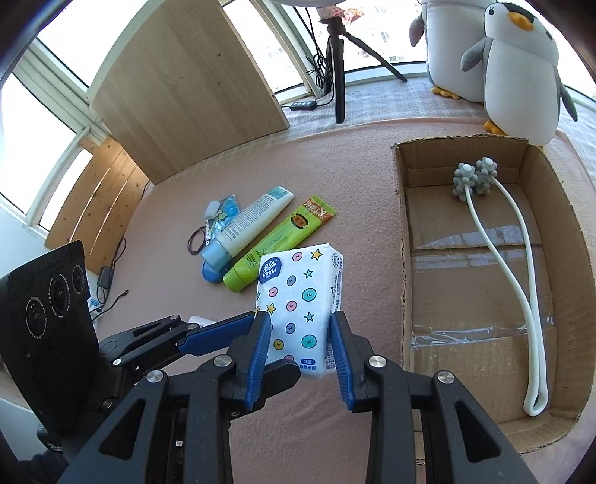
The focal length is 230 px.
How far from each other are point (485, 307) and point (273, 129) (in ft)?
1.496

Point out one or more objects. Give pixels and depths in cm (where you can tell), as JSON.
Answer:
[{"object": "white two-headed massager", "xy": [465, 176], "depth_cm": 15.9}, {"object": "open cardboard box", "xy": [406, 223]}, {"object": "white tissue pack", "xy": [298, 283], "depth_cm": 12.9}]

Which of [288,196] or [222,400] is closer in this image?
[222,400]

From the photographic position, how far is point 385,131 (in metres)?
0.285

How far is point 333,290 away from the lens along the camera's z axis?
12.4 centimetres

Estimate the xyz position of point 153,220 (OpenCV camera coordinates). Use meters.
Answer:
(-0.393, -0.102, 0.527)

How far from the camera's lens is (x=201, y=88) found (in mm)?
345

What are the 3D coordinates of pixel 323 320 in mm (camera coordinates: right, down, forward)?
(13, 32, 116)

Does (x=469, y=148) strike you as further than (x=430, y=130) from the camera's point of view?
No

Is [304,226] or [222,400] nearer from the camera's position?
[222,400]

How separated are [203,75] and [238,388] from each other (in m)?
0.509

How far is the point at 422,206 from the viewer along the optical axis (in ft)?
0.695

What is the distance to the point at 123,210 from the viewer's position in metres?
0.630

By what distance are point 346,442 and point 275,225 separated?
266 mm

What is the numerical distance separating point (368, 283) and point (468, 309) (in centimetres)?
10.0

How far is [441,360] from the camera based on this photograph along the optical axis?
0.149 m

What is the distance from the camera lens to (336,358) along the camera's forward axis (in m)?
0.095

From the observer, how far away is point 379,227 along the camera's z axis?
0.762ft
